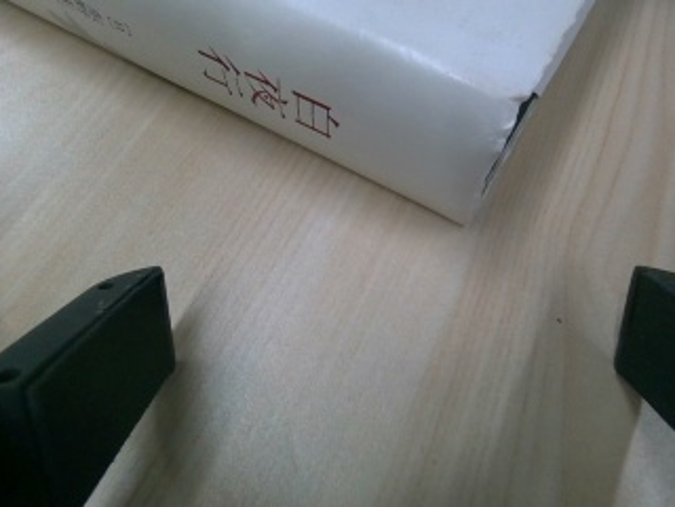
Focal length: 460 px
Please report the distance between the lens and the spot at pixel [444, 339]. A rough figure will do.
The camera is 0.10 meters from the spot at pixel [444, 339].
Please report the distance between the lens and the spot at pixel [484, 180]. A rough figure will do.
The camera is 0.09 meters from the spot at pixel [484, 180].
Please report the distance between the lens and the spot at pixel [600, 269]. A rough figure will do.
The camera is 0.11 meters from the spot at pixel [600, 269].
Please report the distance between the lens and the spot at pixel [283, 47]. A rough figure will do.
The camera is 0.09 meters from the spot at pixel [283, 47].
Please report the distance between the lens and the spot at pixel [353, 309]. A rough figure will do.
The camera is 0.10 meters from the spot at pixel [353, 309].
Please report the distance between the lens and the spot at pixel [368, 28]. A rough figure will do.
The camera is 0.08 meters from the spot at pixel [368, 28].
